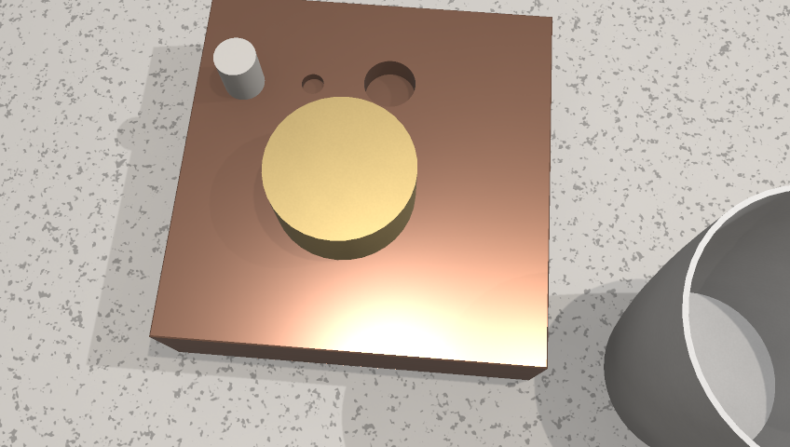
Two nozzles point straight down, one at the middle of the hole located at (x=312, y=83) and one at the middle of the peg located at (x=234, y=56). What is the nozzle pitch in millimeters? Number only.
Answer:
27
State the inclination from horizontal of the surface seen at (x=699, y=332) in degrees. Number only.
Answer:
0
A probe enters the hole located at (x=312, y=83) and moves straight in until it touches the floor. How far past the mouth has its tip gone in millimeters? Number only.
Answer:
4
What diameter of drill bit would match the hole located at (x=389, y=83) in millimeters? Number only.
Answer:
20
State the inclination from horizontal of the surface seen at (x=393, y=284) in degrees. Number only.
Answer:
0
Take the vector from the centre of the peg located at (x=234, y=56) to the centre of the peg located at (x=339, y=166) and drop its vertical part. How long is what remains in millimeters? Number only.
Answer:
62
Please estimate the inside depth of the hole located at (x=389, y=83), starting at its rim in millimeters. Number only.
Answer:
11
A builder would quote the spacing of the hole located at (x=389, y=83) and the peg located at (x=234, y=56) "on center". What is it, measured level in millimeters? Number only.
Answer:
58
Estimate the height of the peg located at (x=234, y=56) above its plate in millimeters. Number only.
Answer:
19
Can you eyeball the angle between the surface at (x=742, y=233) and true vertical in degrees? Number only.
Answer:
3
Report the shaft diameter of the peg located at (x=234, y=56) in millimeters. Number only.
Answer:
16
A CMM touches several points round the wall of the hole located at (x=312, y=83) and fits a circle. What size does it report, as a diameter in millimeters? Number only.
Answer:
9
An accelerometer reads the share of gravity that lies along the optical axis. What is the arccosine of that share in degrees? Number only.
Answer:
18
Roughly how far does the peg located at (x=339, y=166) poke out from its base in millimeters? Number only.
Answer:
24
